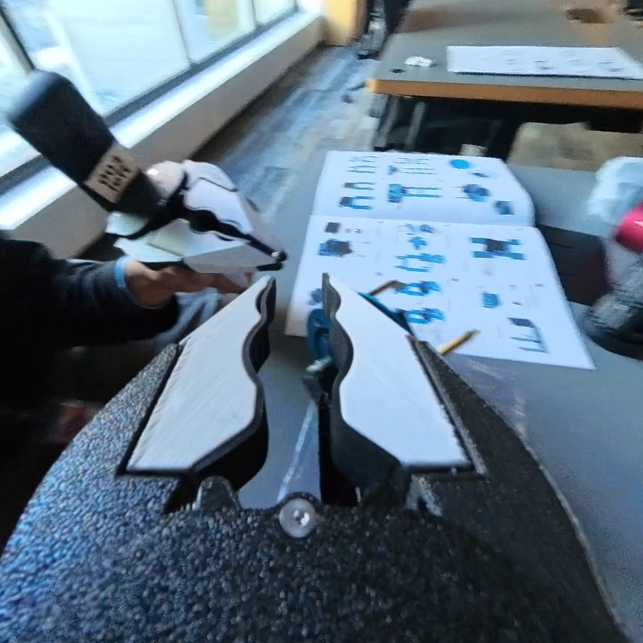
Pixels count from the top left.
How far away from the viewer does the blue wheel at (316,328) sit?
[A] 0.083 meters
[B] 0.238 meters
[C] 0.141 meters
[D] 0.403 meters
[B] 0.238 meters
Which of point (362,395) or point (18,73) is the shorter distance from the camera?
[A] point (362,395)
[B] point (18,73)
[A] point (362,395)
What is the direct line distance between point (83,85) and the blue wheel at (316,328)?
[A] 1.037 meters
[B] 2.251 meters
[B] 2.251 meters
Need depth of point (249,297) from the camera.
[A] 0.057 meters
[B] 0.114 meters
[B] 0.114 meters
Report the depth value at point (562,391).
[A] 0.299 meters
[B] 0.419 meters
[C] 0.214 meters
[A] 0.299 meters
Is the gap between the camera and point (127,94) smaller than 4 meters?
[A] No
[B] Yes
[B] Yes
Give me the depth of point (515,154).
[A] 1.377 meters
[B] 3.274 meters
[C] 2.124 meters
[C] 2.124 meters
